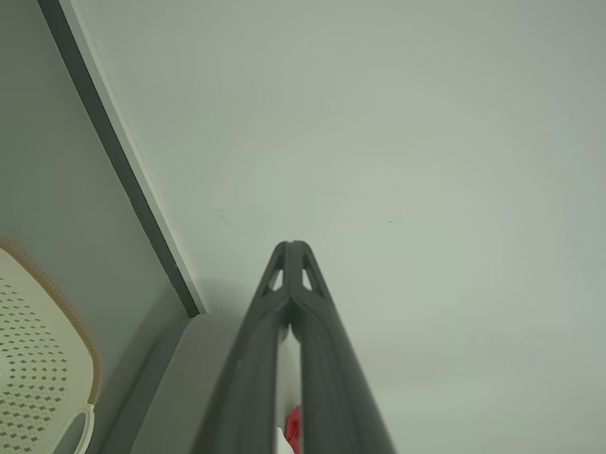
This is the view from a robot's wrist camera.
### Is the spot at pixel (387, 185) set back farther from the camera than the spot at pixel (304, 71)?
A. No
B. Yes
B

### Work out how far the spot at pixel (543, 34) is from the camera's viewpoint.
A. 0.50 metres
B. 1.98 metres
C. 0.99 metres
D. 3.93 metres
A

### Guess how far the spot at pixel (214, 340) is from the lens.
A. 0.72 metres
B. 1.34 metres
A

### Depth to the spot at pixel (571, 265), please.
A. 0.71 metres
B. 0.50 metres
A

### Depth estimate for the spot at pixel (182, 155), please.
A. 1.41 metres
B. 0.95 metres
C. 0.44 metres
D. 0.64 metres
D

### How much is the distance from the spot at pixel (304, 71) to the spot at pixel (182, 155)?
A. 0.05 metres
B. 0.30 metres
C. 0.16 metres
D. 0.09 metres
B

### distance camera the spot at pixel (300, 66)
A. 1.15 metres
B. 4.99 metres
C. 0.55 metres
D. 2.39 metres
C

